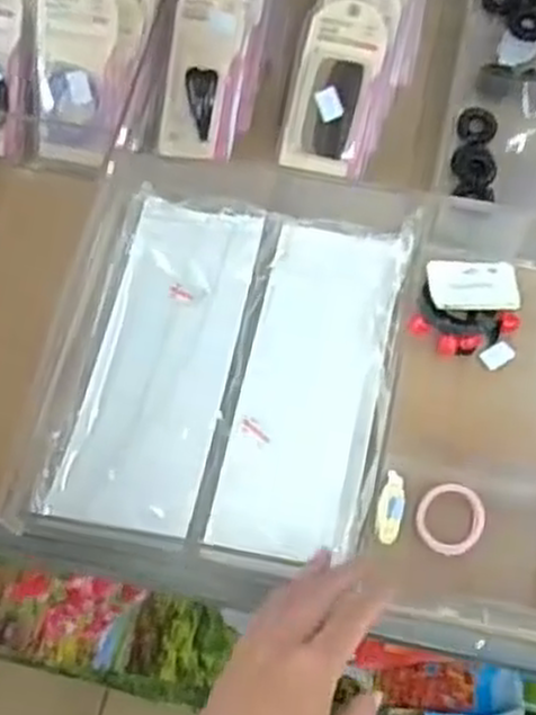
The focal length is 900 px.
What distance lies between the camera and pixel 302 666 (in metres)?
0.434

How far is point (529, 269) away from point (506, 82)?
0.582ft

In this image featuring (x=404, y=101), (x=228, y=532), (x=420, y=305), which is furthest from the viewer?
(x=404, y=101)

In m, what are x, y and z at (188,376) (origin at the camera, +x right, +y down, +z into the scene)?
(-0.058, 0.014, 0.664)

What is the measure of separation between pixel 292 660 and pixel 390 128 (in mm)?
465

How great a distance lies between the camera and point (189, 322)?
0.681 metres

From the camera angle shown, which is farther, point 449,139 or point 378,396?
point 449,139

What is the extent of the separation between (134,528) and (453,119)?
0.411m

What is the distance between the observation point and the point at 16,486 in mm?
612

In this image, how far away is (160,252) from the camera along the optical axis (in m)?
0.703

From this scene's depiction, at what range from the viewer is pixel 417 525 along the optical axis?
0.612 m

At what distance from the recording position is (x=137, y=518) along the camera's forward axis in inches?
23.98

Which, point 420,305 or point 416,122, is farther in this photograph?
point 416,122

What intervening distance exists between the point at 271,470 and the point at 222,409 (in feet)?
0.192

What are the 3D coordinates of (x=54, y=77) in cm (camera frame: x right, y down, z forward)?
(-16.1, -21.2, 69.8)

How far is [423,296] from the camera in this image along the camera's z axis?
0.674m

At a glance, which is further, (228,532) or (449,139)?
(449,139)

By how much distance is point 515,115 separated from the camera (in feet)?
2.453

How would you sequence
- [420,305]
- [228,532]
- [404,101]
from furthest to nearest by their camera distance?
[404,101] > [420,305] > [228,532]

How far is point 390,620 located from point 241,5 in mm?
480

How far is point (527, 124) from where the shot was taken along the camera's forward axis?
0.743m

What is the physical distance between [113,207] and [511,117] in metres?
0.337

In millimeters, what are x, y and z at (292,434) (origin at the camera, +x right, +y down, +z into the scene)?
(18, 55, 642)
